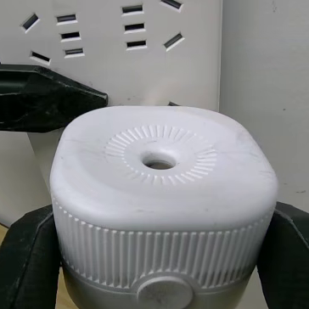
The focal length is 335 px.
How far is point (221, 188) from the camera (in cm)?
7.5
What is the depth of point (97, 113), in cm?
10.6
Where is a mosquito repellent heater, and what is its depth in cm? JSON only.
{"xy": [163, 203], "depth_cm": 7.0}
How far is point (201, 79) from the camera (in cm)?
14.4
